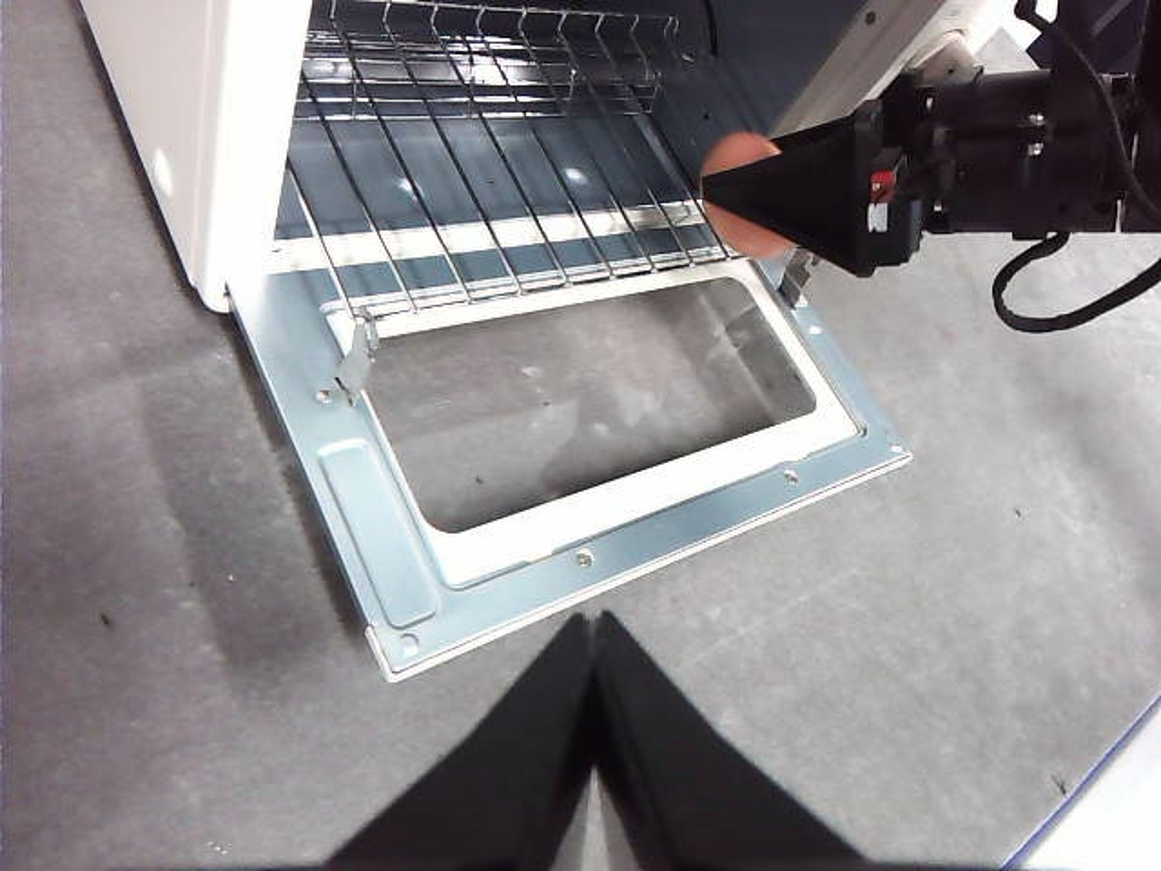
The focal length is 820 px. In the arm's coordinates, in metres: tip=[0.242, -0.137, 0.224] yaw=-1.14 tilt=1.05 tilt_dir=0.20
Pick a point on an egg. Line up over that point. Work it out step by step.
Egg: pixel (735, 149)
Spot straight below the gripper: below the picture
Gap right in the picture ≈ 0.095 m
Gap up in the picture ≈ 0.271 m
Picture right, in the arm's axes = (cos(yaw), sin(yaw)) = (cos(-1.14), sin(-1.14)) = (0.418, -0.909)
Picture up, in the arm's axes = (-sin(yaw), cos(yaw)) = (0.909, 0.418)
Move = gap right × picture right + gap up × picture up = 0.095 × (0.418, -0.909) + 0.271 × (0.909, 0.418) = (0.286, 0.027) m
Target = tip + move = (0.242, -0.137) + (0.286, 0.027) = (0.528, -0.110) m
Length of the move = √(0.286² + 0.027²) = 0.287 m
Lined up before moving (within 0.02 m)? 0.287 ≥ 0.02, so no
